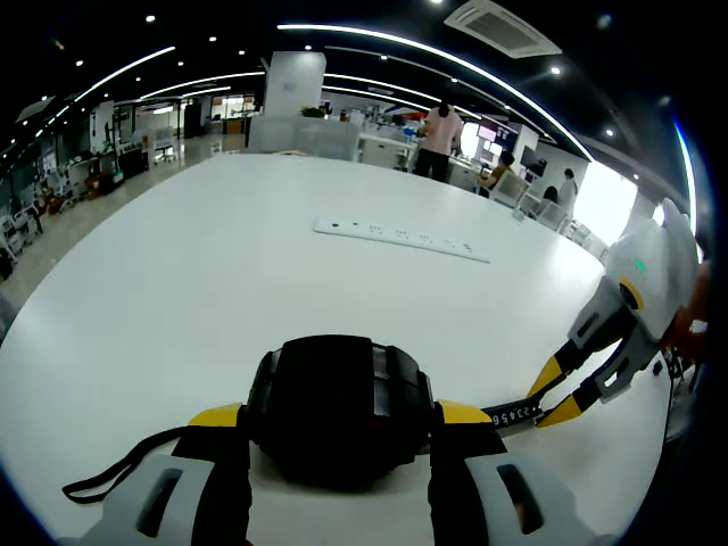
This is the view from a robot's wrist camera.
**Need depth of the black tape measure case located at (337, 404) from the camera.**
The camera is 2.7 in from the black tape measure case located at (337, 404).

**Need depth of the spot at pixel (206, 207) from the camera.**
The camera is 13.6 in from the spot at pixel (206, 207).

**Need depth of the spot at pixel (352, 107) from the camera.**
The camera is 191.6 in from the spot at pixel (352, 107).

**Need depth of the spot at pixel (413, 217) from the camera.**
The camera is 17.5 in from the spot at pixel (413, 217).

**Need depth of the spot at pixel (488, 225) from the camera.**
The camera is 21.4 in from the spot at pixel (488, 225).

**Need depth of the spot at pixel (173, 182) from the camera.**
The camera is 17.3 in from the spot at pixel (173, 182).

